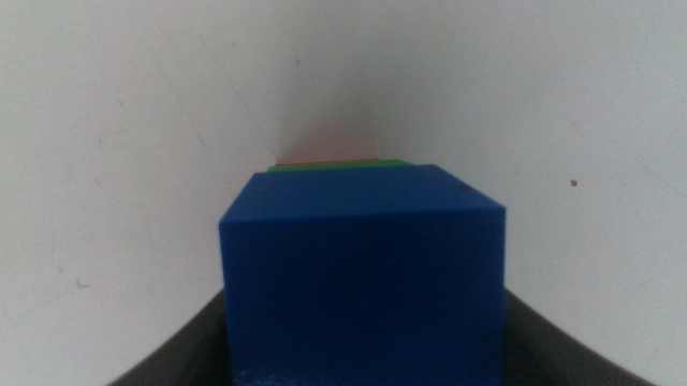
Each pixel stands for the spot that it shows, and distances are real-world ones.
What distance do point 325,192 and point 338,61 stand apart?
0.128 m

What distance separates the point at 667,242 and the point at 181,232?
9.63 inches

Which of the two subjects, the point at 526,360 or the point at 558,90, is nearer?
the point at 526,360

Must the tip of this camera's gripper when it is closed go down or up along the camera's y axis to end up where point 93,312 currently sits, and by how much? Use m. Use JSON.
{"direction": "down", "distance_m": 0.024}

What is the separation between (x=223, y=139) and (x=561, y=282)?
0.182 metres

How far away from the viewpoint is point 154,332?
0.229m

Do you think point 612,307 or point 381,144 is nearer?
point 381,144

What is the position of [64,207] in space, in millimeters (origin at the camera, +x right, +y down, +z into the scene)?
(-124, 6, 218)

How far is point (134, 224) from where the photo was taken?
22.2 cm

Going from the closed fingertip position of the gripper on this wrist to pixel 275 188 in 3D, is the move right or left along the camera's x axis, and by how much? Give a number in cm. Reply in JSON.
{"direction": "left", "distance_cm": 2.2}

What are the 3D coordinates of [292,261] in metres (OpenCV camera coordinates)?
(-0.009, 0.012, 0.086)

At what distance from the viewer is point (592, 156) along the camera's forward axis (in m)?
0.244

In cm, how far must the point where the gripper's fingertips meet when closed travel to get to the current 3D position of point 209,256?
12.7

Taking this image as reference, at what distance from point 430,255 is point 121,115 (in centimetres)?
17.7

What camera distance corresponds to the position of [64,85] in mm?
211

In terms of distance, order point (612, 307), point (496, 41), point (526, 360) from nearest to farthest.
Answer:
point (526, 360) < point (496, 41) < point (612, 307)

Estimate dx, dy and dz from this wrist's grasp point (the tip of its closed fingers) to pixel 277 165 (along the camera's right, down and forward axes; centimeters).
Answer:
(-3.4, -4.4, 10.6)

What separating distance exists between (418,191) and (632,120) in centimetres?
18.9

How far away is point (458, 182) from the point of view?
12.5cm

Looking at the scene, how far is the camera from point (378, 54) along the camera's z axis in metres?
0.227

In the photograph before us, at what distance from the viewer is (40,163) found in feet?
0.702

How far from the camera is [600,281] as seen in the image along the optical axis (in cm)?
25.2

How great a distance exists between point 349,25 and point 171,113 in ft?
0.295

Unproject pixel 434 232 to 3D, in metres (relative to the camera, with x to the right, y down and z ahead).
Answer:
(0.017, 0.007, 0.089)

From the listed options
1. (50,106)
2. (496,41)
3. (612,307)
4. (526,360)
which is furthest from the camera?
(612,307)

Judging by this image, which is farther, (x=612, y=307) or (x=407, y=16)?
(x=612, y=307)

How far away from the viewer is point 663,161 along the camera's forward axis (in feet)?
0.815
